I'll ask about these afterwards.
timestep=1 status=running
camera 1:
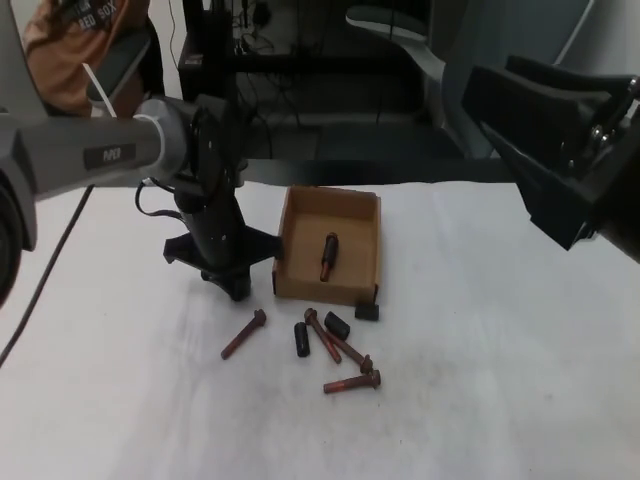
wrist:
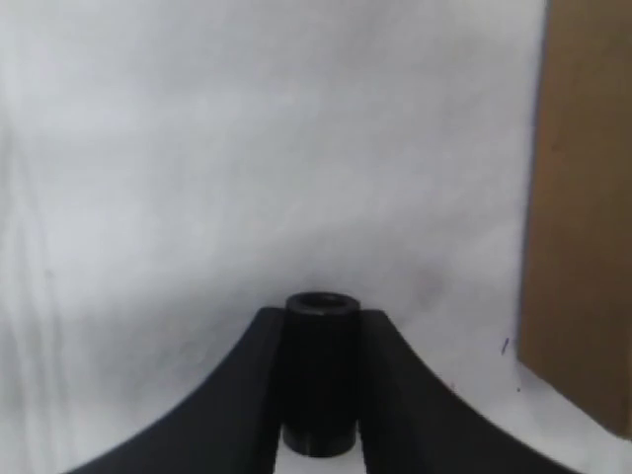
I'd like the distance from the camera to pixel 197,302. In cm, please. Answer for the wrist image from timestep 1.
12.2
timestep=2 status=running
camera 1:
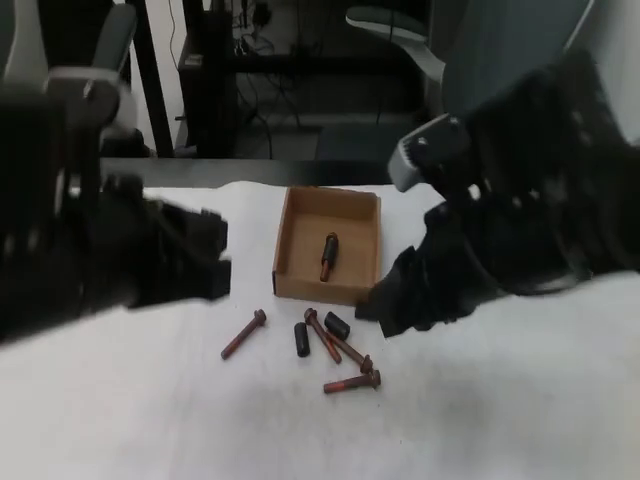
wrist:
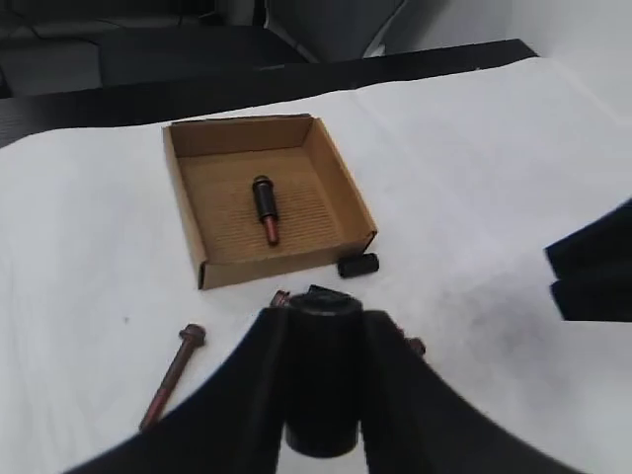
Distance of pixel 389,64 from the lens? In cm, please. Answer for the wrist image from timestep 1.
12.0
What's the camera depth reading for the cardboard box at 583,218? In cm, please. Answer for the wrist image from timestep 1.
10.4
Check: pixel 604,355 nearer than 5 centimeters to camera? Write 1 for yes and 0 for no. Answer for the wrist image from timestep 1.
0
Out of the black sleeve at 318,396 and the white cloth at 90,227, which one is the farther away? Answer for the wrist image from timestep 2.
white cloth
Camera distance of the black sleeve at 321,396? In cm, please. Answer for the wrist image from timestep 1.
10.3
